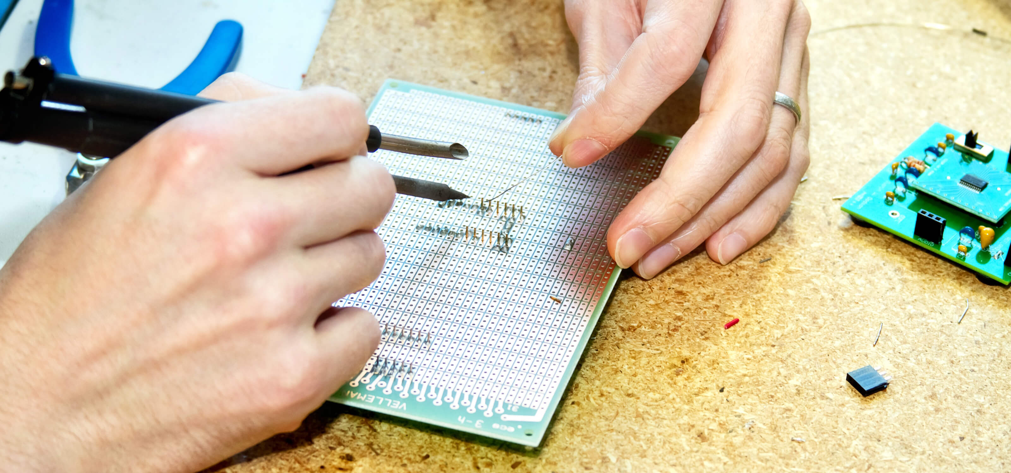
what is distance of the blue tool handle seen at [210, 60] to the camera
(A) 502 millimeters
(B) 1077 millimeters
(A) 502 millimeters
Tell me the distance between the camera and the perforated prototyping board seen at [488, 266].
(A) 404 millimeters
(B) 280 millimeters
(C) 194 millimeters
(A) 404 millimeters
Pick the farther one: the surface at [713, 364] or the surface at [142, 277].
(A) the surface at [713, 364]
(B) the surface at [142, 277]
(A) the surface at [713, 364]
